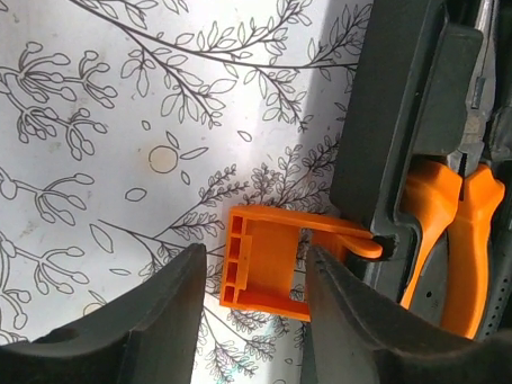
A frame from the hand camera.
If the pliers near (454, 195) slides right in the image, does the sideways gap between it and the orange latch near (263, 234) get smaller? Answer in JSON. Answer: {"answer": "no"}
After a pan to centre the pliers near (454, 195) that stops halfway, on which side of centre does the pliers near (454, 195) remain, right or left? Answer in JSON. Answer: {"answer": "right"}
